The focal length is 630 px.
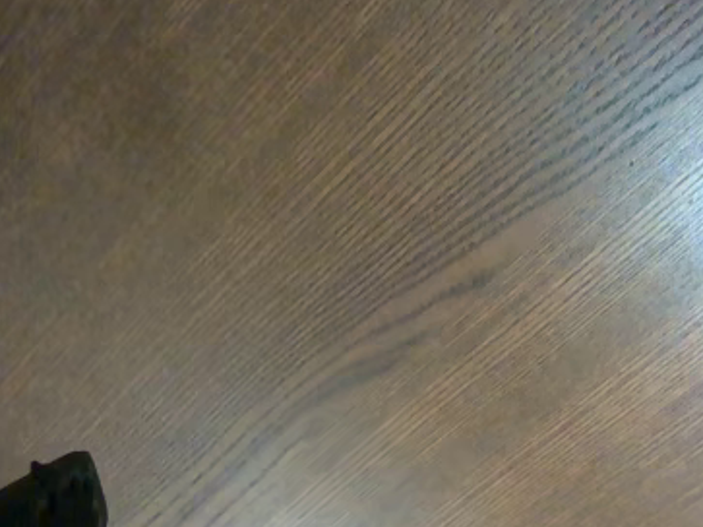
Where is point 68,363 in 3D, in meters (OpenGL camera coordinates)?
(-0.109, -0.039, -0.254)

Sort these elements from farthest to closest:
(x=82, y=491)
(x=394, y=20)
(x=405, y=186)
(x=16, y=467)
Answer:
(x=16, y=467) → (x=405, y=186) → (x=394, y=20) → (x=82, y=491)

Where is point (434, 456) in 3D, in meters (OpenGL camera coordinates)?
(0.036, -0.082, -0.266)

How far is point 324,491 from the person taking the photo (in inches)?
10.85

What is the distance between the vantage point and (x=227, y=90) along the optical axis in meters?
0.209

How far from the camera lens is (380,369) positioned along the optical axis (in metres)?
0.250

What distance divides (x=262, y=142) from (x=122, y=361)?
105mm

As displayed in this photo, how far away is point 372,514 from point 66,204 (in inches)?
7.05

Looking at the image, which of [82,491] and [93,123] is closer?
[82,491]

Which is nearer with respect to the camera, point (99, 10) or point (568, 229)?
point (99, 10)

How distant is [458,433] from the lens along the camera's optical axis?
0.261m

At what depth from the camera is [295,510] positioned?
281 millimetres

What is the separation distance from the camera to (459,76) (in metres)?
0.204

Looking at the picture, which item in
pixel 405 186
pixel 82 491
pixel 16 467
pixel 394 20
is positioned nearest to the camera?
pixel 82 491

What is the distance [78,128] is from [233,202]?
5.5 cm

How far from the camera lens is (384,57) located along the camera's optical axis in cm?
20.3

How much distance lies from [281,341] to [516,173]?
109 millimetres

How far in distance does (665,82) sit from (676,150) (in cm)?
2.5

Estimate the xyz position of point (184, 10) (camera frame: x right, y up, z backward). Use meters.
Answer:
(-0.052, 0.079, -0.200)

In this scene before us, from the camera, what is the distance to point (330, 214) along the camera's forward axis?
225 millimetres

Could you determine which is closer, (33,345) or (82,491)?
(82,491)

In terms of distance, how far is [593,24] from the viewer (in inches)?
7.73

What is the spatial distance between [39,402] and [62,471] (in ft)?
0.623
